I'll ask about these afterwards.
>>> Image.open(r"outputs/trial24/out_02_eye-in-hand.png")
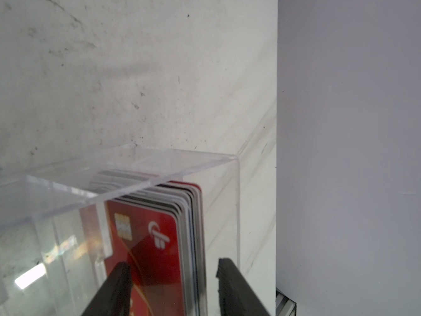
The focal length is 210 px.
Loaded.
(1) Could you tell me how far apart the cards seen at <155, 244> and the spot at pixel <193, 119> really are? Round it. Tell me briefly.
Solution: Straight line: 0.10 metres.
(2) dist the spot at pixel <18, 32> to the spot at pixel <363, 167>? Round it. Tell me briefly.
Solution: Close to 0.37 metres.
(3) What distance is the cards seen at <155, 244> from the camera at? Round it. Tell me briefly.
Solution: The cards seen at <155, 244> sits about 0.09 metres away.
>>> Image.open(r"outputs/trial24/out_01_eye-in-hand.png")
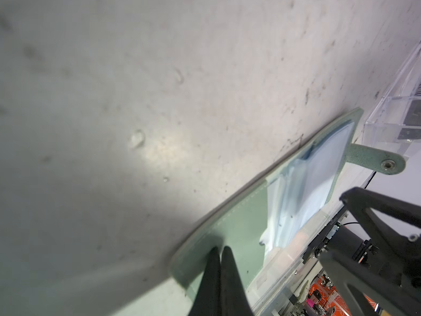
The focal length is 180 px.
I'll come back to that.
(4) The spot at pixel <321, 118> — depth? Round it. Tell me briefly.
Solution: Its depth is about 0.09 metres.
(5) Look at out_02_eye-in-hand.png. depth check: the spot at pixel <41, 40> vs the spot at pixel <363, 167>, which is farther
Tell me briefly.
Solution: That would be the spot at pixel <363, 167>.
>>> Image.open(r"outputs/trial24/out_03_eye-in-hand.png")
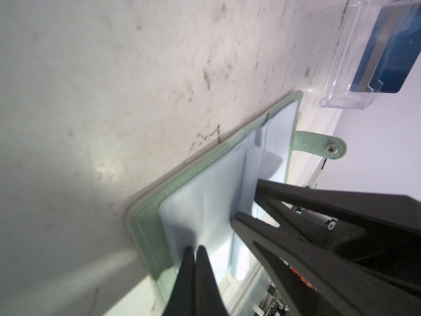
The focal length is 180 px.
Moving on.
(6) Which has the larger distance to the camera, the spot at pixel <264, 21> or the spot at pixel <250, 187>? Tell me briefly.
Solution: The spot at pixel <250, 187>, I'd say.
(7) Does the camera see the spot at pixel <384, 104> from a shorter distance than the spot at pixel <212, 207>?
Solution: No.
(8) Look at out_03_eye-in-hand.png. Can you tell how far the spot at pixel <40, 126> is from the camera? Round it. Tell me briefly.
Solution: About 0.03 metres.
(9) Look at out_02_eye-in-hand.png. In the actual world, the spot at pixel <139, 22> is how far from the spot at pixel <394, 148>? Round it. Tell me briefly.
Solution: Close to 0.32 metres.
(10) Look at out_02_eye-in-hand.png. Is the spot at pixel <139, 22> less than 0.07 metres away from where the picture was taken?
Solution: No.
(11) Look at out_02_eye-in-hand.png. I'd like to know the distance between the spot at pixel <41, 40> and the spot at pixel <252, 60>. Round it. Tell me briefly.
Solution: I'd say 0.19 metres.
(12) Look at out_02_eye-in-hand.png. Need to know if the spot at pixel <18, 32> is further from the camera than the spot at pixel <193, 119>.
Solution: No.
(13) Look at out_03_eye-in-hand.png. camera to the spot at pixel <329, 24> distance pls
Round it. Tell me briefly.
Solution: The depth is 0.14 metres.
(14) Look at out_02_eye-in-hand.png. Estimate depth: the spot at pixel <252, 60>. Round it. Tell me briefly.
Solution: The depth is 0.22 metres.
